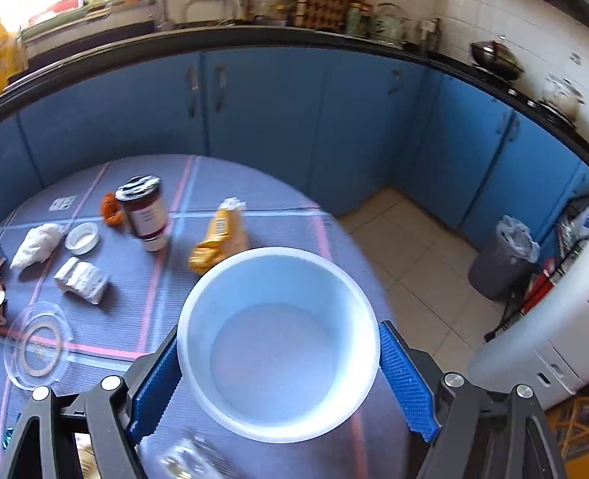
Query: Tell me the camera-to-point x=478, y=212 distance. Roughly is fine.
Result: 44 in.
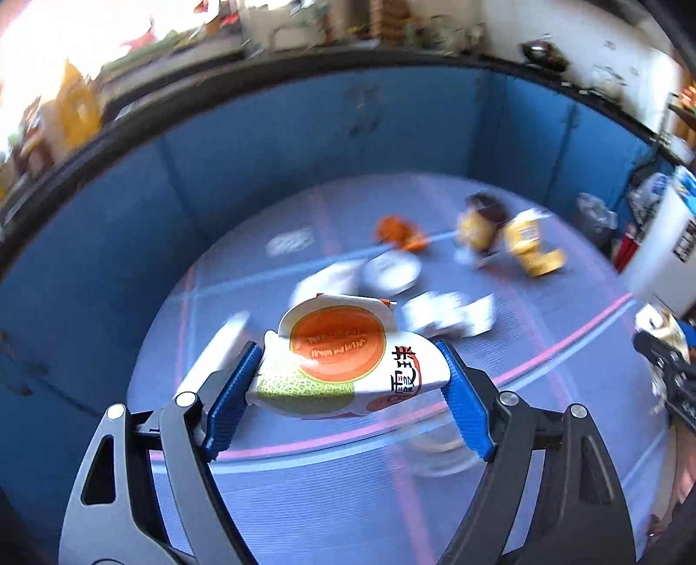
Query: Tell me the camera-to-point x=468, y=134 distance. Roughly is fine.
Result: 38 in.
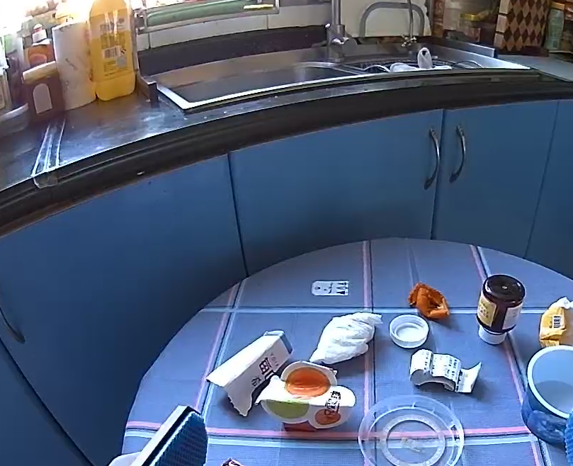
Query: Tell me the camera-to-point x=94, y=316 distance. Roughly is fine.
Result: 21 in.
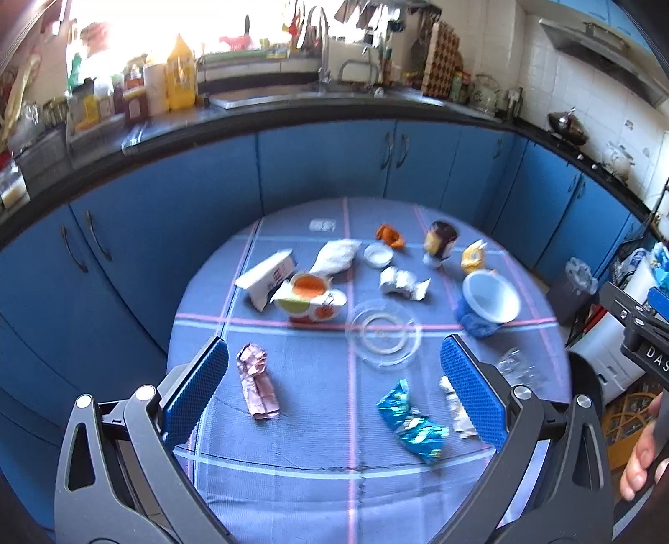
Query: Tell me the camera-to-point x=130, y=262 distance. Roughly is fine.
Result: 15 in.
